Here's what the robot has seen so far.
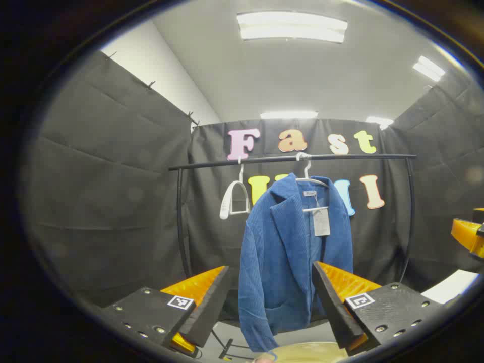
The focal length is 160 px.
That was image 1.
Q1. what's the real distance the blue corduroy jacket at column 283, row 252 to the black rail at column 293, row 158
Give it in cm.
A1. approx. 32.1 centimeters

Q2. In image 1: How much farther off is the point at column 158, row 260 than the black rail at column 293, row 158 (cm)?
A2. approx. 38.5 centimeters

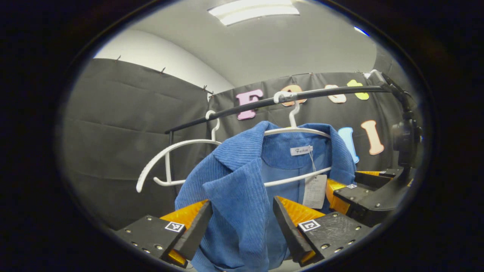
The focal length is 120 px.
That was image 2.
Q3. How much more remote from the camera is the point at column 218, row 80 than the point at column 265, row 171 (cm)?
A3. approx. 203.6 centimeters

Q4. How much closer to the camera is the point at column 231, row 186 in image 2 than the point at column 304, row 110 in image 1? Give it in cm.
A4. 252.8 centimeters

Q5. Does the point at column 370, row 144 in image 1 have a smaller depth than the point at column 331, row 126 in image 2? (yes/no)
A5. no

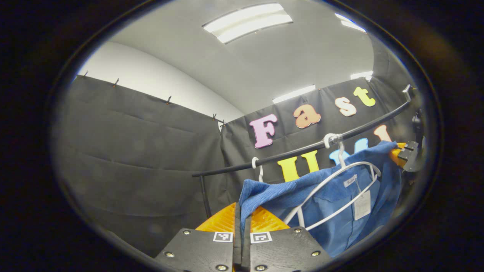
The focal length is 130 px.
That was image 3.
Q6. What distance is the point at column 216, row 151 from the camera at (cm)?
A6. approx. 123.1 centimeters

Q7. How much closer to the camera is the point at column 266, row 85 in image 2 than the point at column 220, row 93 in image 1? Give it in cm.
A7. 130.2 centimeters

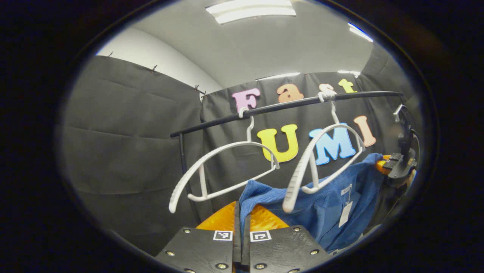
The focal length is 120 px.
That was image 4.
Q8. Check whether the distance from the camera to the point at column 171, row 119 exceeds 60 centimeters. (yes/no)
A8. yes

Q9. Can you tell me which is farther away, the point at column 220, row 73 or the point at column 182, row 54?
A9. the point at column 220, row 73

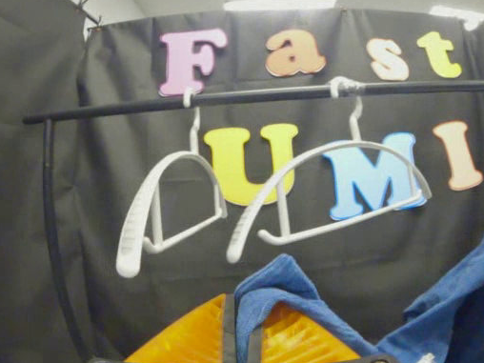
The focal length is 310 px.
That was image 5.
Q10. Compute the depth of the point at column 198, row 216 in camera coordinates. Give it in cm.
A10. approx. 98.5 centimeters

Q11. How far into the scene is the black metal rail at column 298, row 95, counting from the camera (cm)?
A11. approx. 36.7 centimeters

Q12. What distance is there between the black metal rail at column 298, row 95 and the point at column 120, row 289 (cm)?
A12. approx. 96.4 centimeters

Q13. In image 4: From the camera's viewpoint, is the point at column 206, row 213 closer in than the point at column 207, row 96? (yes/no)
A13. yes

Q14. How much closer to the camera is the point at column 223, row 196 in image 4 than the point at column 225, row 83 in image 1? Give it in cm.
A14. 130.0 centimeters

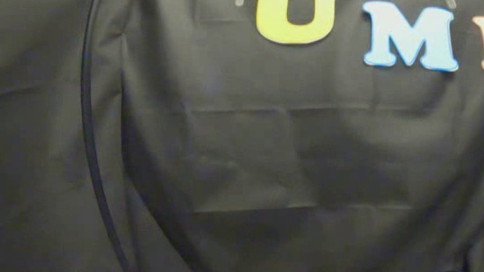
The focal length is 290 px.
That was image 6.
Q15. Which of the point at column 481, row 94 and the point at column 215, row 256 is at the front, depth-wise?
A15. the point at column 481, row 94

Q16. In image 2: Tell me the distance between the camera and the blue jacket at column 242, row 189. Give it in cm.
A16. approx. 12.8 centimeters

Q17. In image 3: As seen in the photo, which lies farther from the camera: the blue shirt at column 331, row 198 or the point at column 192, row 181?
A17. the point at column 192, row 181

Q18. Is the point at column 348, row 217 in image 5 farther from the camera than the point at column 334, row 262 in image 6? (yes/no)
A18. yes

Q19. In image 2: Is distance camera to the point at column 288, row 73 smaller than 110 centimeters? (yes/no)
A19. no

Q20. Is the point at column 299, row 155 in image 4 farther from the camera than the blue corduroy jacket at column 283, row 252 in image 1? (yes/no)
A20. yes

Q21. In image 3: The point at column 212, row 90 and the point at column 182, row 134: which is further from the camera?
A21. the point at column 212, row 90

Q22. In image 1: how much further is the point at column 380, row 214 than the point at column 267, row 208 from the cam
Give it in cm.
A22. approx. 44.6 centimeters

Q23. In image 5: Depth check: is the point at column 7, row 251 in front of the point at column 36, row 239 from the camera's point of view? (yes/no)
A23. yes

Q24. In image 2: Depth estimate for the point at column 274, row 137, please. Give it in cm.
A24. approx. 22.6 centimeters

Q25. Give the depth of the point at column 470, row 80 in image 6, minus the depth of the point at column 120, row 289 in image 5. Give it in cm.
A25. -46.5 centimeters

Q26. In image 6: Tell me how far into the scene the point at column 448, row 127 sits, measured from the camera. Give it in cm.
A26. approx. 51.7 centimeters

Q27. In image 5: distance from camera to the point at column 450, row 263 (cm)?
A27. approx. 86.0 centimeters

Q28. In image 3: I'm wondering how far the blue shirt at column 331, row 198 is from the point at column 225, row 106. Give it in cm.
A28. approx. 249.1 centimeters

